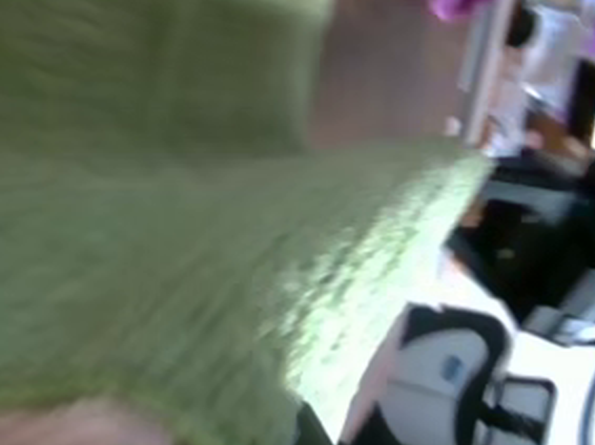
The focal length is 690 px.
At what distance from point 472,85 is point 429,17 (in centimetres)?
63.6

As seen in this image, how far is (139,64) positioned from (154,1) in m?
0.020

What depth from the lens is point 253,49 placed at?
0.286 metres

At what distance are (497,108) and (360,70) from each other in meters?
1.011

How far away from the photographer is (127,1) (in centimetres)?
19.8

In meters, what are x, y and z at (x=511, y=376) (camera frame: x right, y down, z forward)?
(0.594, 0.429, 1.959)

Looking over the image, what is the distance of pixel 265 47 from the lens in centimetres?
29.7

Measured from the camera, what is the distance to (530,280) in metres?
0.342

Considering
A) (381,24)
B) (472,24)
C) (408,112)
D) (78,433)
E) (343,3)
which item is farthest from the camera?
(472,24)

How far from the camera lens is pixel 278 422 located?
0.084m

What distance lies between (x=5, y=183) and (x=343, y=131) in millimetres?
321

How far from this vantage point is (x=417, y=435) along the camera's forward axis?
81.35 inches

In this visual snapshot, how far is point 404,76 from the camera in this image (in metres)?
0.599

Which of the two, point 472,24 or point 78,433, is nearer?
point 78,433

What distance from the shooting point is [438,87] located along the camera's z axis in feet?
2.549

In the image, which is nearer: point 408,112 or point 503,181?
point 503,181

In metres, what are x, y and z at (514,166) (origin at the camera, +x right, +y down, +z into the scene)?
(0.108, -0.028, 0.350)

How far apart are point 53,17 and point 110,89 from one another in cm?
3.3

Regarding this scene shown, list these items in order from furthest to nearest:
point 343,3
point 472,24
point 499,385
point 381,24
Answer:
1. point 499,385
2. point 472,24
3. point 381,24
4. point 343,3

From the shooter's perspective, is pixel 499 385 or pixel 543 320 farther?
pixel 499 385

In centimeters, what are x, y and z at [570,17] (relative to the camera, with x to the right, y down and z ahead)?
(53.6, -40.4, 135.5)

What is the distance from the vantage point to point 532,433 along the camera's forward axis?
1.893 metres
